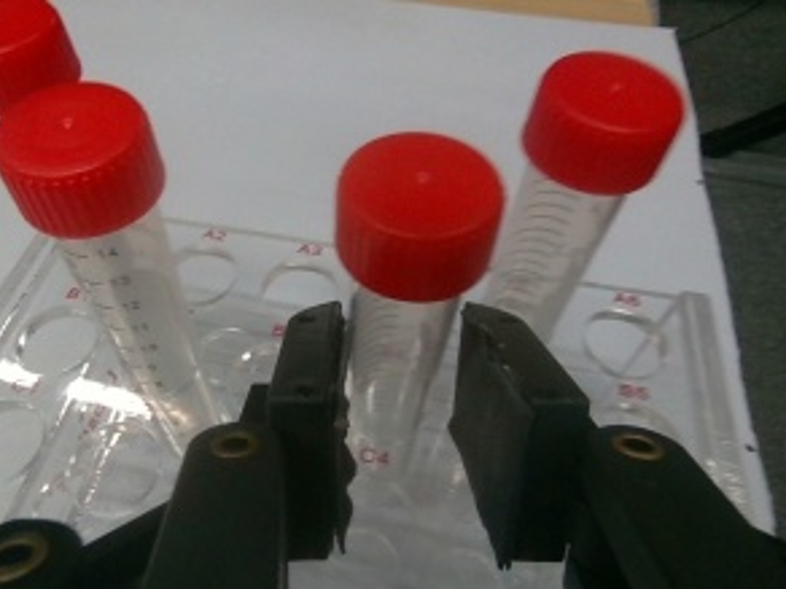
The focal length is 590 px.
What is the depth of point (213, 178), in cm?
25.7
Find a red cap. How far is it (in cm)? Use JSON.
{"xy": [421, 186], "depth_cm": 5.8}
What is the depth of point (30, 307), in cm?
12.8
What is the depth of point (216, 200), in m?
0.25
